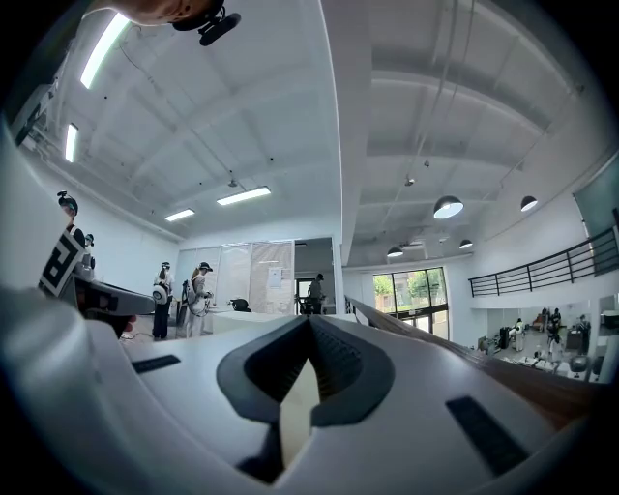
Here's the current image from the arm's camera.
In this picture, how far from the camera is the surface at [404, 241]?
Answer: about 5.12 m
Is distance camera to the surface at [303, 184] smaller than 7 m?
Answer: yes
How far back from the lens is the surface at [215, 178]?
Answer: about 2.93 m
Is the surface at [256, 240] further away from the camera than the surface at [426, 147]?
Answer: yes
